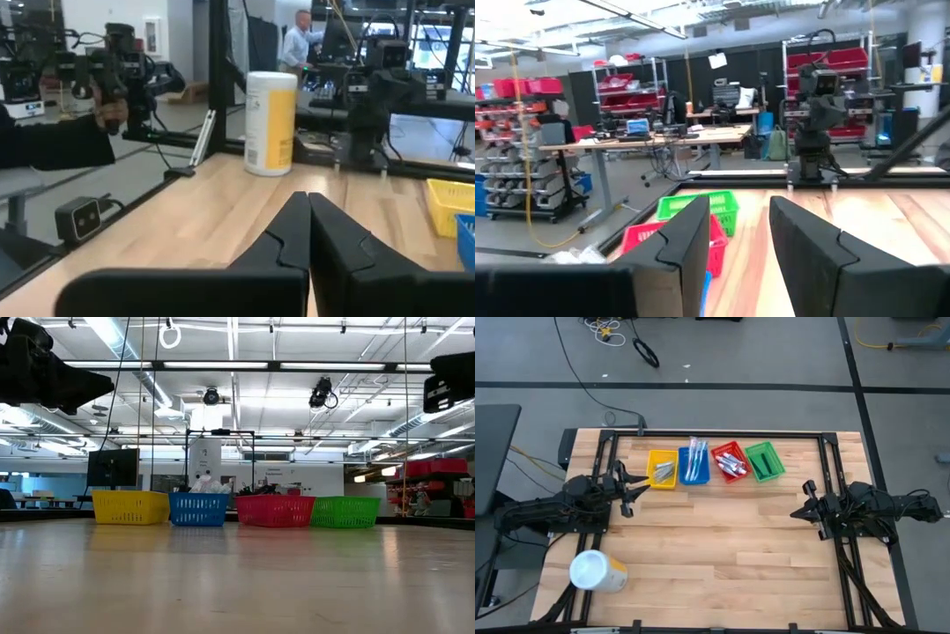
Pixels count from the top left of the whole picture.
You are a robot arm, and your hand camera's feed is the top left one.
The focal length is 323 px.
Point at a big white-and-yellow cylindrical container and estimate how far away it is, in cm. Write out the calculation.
Location: (269, 122)
Edge pixels: (267, 175), (272, 72)
Span in pixels = √((272 - 267)² + (175 - 72)²) = 103 px
True span ≈ 21.6 cm
Depth = focal length × true span / span in pixels = 323 × 21.6 / 103 = 67.7 cm
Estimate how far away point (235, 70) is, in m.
0.763
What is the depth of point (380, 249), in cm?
6.7
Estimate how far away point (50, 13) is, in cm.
424.3
